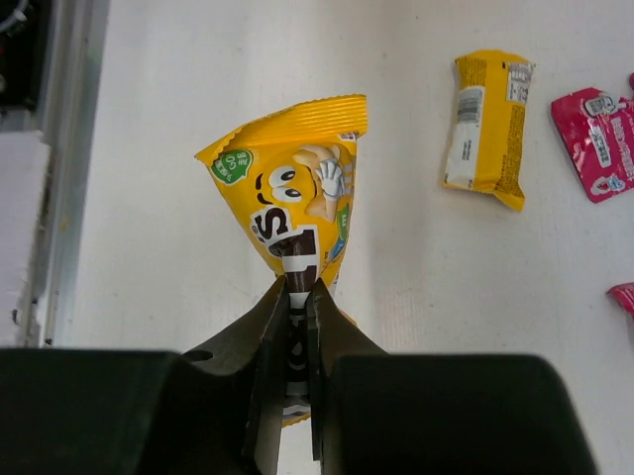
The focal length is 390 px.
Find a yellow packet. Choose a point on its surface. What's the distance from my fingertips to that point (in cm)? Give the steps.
Where the fingertips would meet: at (300, 286), depth ≈ 14.9 cm
Yellow packet: at (485, 150), depth ≈ 29.1 cm
Ahead = object depth - fingertip depth = 29.1 - 14.9 = 14.2 cm
Right of the fingertips ≈ 13.3 cm
Down from the fingertips ≈ -8.6 cm
Total distance = √(ahead² + right² + down²) = √(14.2² + 13.3² + (-8.6)²) = 21.3 cm
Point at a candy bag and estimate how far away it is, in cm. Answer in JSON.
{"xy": [592, 119], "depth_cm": 29.1}
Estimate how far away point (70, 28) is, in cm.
39.1
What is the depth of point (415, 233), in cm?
30.7
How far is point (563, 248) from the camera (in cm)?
29.4
